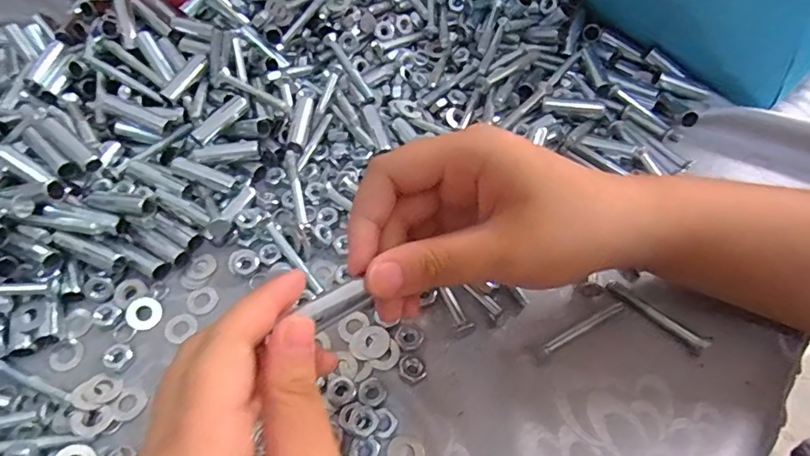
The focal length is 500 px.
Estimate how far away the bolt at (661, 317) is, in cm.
26.1
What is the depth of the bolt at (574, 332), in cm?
25.9
